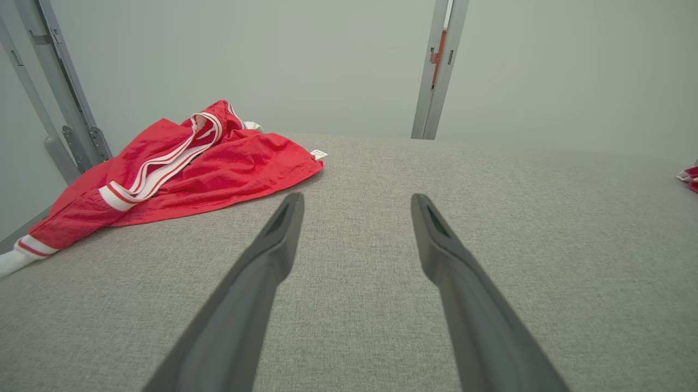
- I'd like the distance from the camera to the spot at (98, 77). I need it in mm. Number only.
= 716
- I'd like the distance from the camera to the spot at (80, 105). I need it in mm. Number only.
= 749
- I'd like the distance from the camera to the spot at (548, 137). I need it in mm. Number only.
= 812
